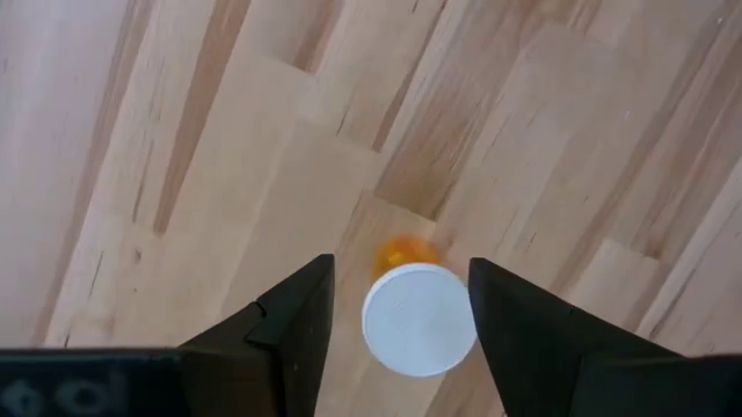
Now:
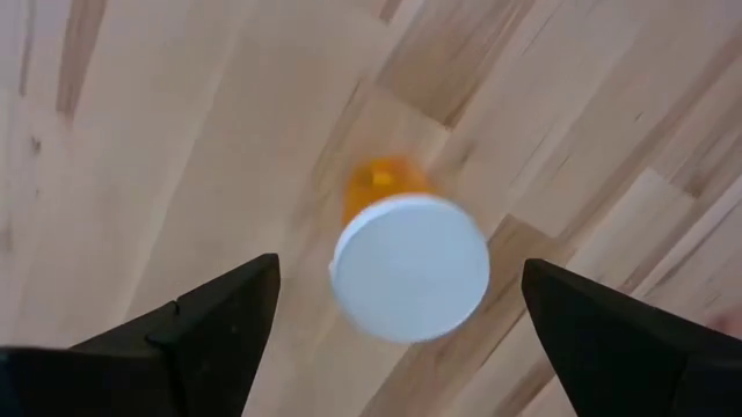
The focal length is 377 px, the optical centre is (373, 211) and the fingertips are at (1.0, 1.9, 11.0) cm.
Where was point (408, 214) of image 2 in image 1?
[413, 277]
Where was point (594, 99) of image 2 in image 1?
[546, 189]
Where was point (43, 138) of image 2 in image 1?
[143, 250]
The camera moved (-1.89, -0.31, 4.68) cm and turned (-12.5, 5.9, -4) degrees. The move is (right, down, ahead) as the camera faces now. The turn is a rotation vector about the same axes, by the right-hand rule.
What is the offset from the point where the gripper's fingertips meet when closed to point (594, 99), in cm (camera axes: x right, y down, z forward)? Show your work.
Match in image 1: (546, 189)
Lens distortion: small
Corrected for the turn = (546, 189) rotated by (12.5, -5.9, 4) degrees = (510, 118)
Parallax in x = 510 - 594 = -84 px
Pixels from centre = 510 - 373 = 137 px
Depth = (focal length * move right - pixels from centre * move ahead) / parallax = (377 * (-1.89) - 137 * 4.68) / (-84) = (-712.53 - 641.16) / (-84) = -1353.69 / (-84) = 16.1 cm
Right of the camera = (x - centre x) * depth / focal length = (594 - 373) * 16.1 / 377 = 9.4 cm
Down from the camera = (y - centre y) * depth / focal length = (99 - 211) * 16.1 / 377 = -4.8 cm
Offset = (right, down, depth) - fingertips = (9.4, -4.8, 16.1) - (1.0, 1.9, 11.0) = (8.4, -6.7, 5.1) cm
Between the fingers? no
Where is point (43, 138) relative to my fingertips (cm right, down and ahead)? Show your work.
Match in image 1: (143, 250)
Lens distortion: small
Corrected for the turn = (143, 250) rotated by (12.5, -5.9, 4) degrees = (85, 148)
Parallax in x = 85 - 43 = 42 px
Pixels from centre = 85 - 373 = -288 px
Depth = (focal length * move right - pixels from centre * move ahead) / parallax = (377 * (-1.89) - (-288) * 4.68) / 42 = (-712.53 - (-1347.84)) / 42 = 635.31 / 42 = 15.1 cm
Right of the camera ≈ -13.4 cm
Down from the camera ≈ -3.0 cm
Offset = (right, down, depth) - fingertips = (-13.4, -3.0, 15.1) - (1.0, 1.9, 11.0) = (-14.4, -4.9, 4.1) cm
Between the fingers? no
